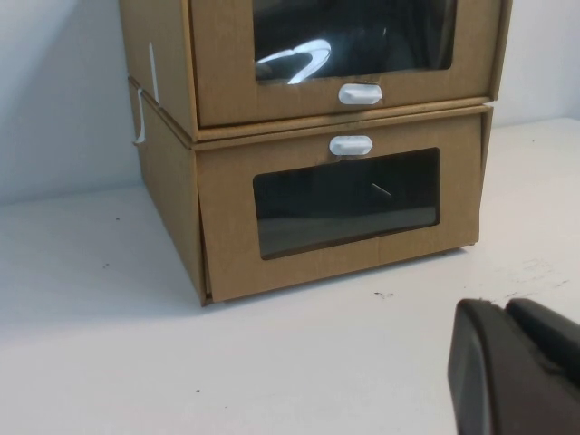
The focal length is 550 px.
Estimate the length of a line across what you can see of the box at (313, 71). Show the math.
True size ≈ 39.1 cm
Edge pixels: (129, 71), (500, 71)
Size in pixels = 500 − 129 = 371 px
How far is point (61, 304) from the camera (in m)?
0.47
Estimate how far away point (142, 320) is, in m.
0.44
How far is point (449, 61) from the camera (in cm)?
45.7
